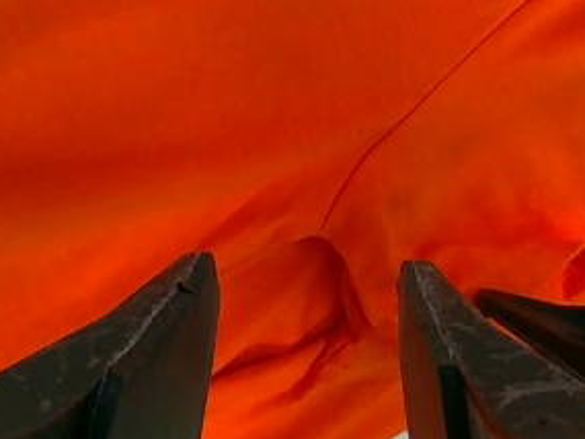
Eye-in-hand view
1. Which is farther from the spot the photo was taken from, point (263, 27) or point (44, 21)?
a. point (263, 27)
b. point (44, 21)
a
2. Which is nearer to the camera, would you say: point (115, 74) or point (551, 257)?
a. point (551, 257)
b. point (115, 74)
b
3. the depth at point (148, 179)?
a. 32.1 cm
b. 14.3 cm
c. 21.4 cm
c
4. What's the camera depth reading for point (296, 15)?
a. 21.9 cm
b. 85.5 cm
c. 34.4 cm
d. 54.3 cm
a
